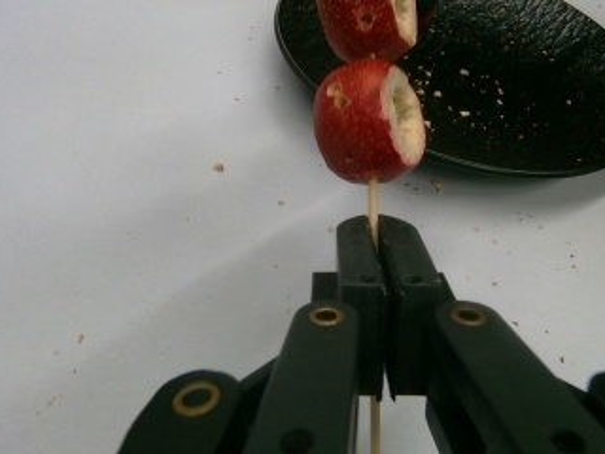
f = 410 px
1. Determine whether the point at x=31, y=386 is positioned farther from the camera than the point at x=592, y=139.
No.
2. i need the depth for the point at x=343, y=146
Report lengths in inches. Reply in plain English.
I'd estimate 3.3 in.
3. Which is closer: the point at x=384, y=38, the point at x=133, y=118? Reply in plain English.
It's the point at x=384, y=38.
